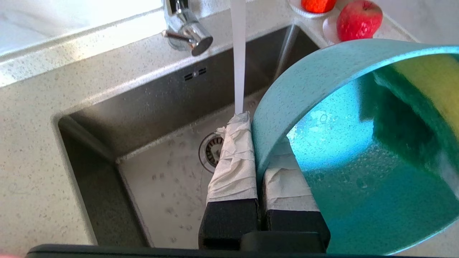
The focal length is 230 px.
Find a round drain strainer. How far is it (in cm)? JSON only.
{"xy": [211, 150], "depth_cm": 59.2}
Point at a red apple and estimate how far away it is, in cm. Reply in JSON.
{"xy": [358, 19], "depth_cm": 42.2}
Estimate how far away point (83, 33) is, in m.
0.396
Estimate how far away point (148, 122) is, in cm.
51.3
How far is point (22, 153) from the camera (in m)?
0.337
